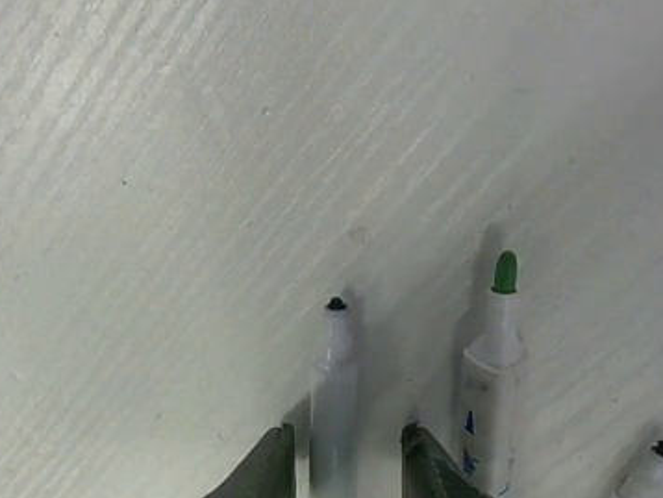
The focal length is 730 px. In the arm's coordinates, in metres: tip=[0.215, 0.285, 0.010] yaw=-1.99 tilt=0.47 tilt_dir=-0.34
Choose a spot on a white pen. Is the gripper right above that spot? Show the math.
White pen: pixel (334, 374)
Spot straight below the gripper: (348, 435)
Offset right in the image ≈ -0.003 m
Offset up in the image ≈ 0.015 m
Image right, in the arm's axes = (cos(yaw), sin(yaw)) = (cos(-1.99), sin(-1.99)) = (-0.407, -0.913)
Image up, in the arm's axes = (-sin(yaw), cos(yaw)) = (0.913, -0.407)
Move = offset right · image right + offset up · image up = -0.003 · (-0.407, -0.913) + 0.015 · (0.913, -0.407) = (0.015, -0.003) m
Goal = tip + move = (0.215, 0.285) + (0.015, -0.003) = (0.230, 0.282) m
Length of the move = √(0.015² + (-0.003)²) = 0.015 m
Lined up (within 0.02 m)? 0.015 < 0.02, so yes
